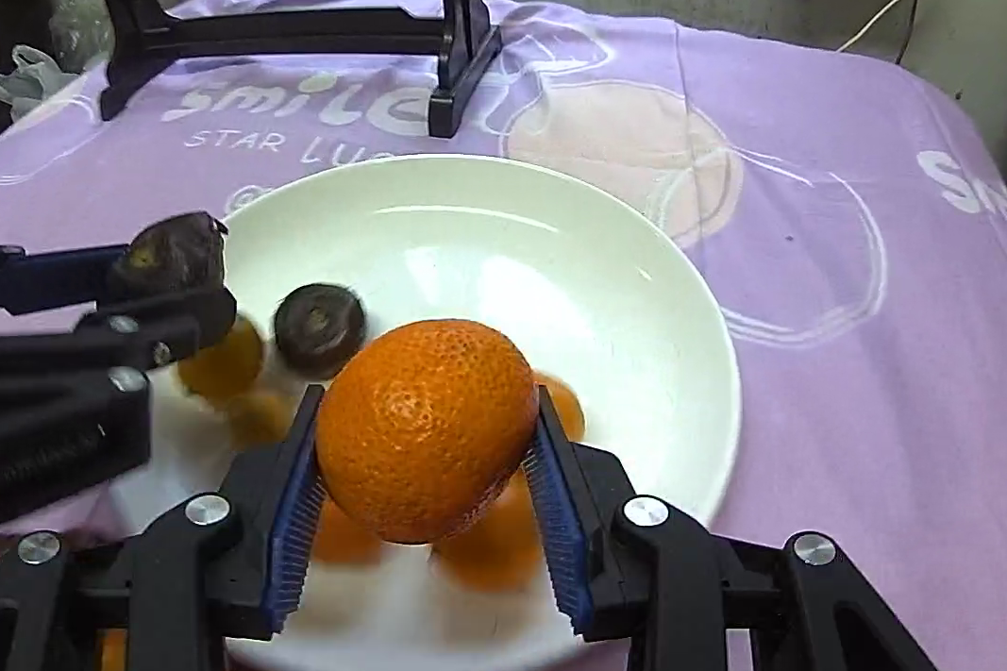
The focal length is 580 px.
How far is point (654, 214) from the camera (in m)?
0.302
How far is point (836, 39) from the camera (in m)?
0.801
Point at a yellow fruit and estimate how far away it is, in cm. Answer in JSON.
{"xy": [228, 367], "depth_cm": 22.2}
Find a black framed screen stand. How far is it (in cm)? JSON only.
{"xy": [150, 39], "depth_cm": 51.2}
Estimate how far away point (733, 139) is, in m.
0.334
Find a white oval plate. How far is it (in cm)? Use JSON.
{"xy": [517, 247], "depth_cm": 28.6}
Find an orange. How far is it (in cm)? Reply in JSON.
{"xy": [427, 418], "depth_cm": 9.1}
